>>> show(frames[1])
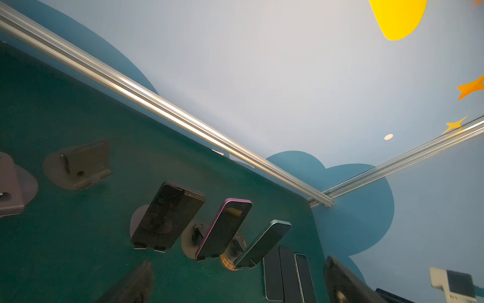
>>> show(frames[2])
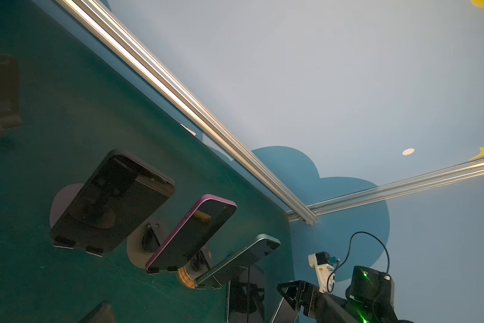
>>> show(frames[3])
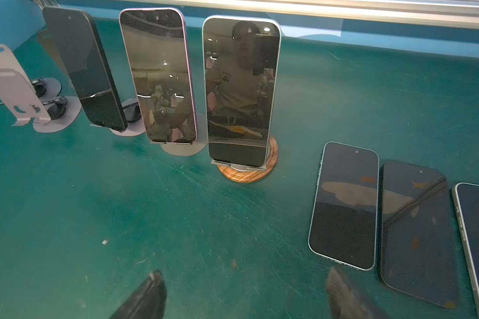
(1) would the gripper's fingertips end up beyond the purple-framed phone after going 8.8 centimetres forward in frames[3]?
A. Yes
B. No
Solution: B
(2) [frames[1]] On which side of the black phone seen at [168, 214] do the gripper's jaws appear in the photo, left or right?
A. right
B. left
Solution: A
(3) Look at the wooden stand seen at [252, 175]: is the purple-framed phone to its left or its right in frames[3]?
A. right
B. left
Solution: B
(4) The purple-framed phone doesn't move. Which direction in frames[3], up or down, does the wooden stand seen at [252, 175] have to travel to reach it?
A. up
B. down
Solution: A
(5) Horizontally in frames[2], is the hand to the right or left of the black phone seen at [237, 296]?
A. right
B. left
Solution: B
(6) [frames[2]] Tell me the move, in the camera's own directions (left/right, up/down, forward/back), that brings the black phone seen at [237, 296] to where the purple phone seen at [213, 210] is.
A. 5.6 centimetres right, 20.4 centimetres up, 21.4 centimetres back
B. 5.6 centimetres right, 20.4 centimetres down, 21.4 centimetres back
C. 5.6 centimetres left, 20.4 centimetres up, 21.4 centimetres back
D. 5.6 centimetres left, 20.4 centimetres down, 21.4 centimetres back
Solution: C
